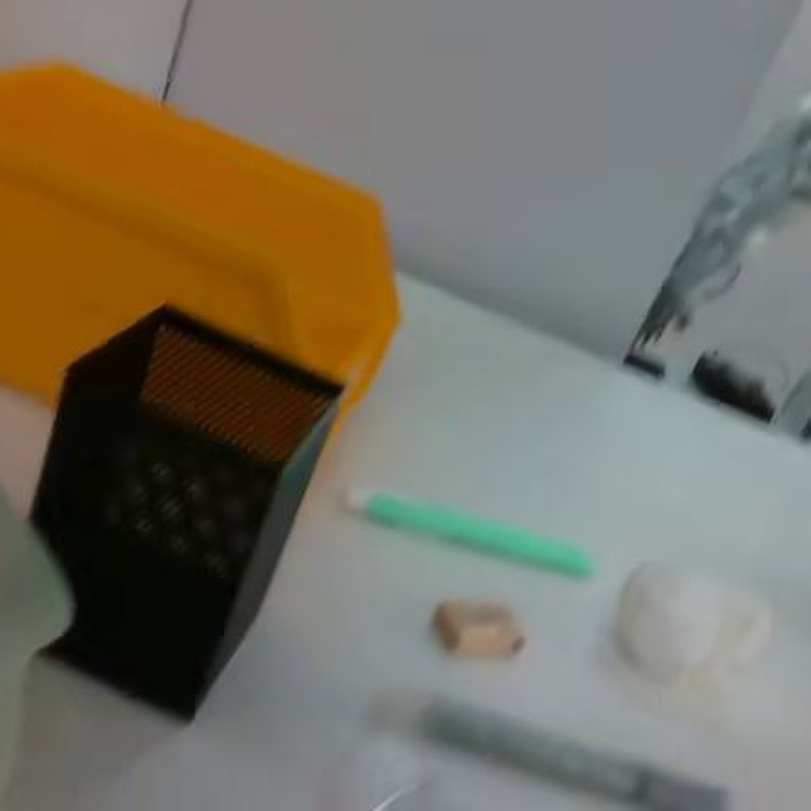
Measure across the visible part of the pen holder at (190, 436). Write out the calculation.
Real span ≈ 12.2 cm
Edges: (90, 672), (225, 336)
Apparent span = sqrt((225 - 90)^2 + (672 - 336)^2) = 362 px
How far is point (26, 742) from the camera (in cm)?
33.9
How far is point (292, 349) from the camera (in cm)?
44.9
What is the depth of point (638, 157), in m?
0.797
